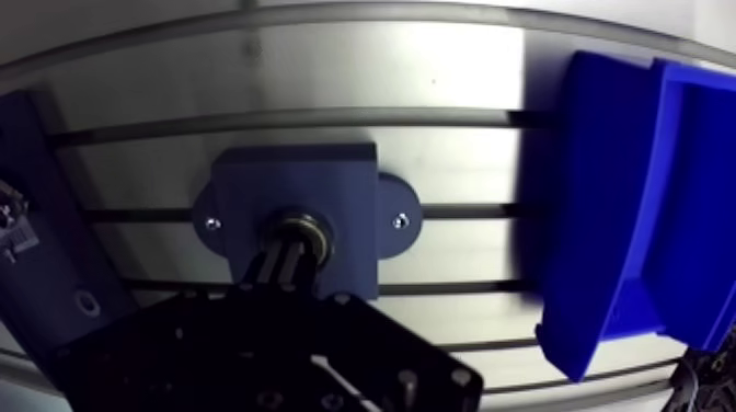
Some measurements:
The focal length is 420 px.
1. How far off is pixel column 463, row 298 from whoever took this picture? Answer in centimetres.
24.2 cm
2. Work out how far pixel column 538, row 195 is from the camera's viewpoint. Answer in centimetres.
20.9 cm
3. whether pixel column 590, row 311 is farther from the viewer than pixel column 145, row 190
no
